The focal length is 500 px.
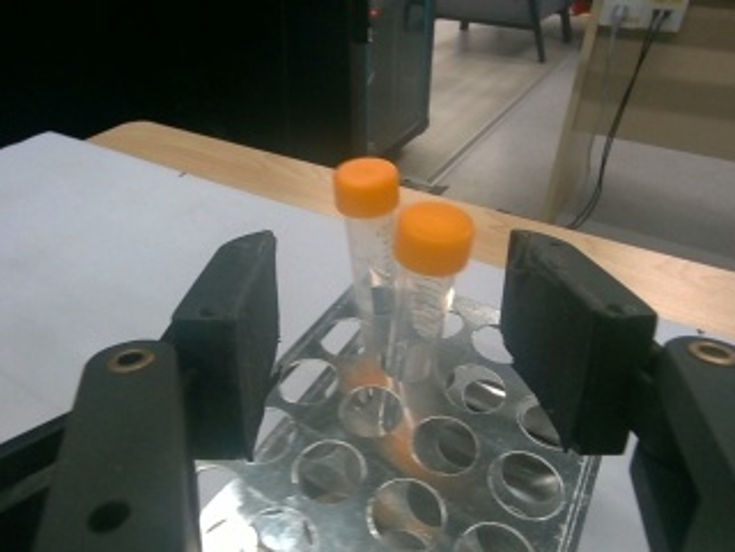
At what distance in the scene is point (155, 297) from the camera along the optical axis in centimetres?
30.7

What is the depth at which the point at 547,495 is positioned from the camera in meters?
0.131

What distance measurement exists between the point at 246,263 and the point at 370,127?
1.644 meters

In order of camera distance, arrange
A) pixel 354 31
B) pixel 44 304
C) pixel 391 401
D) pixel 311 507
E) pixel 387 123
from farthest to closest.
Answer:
pixel 387 123
pixel 354 31
pixel 44 304
pixel 391 401
pixel 311 507

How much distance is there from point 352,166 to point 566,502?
0.113 m

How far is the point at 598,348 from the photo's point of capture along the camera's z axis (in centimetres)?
7.6

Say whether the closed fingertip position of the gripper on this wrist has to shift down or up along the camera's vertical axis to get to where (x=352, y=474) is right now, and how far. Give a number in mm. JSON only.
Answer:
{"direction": "down", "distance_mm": 47}

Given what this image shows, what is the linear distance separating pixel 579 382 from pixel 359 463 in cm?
7.7

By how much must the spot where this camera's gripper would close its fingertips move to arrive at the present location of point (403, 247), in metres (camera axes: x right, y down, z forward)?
(0.003, -0.014, 0.020)

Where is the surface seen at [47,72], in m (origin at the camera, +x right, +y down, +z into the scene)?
(-0.679, -0.432, 1.034)

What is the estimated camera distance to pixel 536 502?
129 mm

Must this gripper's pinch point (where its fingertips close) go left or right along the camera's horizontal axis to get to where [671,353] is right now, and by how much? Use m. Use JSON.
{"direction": "right", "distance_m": 0.036}

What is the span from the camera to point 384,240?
16.6cm

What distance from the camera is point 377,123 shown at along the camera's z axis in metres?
1.713

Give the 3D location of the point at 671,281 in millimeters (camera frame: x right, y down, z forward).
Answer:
(210, 4, 349)

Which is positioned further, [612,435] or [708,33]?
[708,33]

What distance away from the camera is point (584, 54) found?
128.2 cm

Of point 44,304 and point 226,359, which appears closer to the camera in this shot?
point 226,359

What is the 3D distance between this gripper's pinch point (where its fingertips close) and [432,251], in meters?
0.023

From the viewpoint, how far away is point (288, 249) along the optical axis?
0.346 meters

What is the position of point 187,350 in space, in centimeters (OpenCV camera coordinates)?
(-2.8, 1.1, 7.6)

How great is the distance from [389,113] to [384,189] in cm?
171.8

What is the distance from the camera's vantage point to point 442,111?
2452 mm

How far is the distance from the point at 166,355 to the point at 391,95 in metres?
1.794

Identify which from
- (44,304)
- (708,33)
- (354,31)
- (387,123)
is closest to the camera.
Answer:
(44,304)

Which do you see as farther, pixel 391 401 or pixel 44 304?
pixel 44 304

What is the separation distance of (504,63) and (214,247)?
126.07 inches
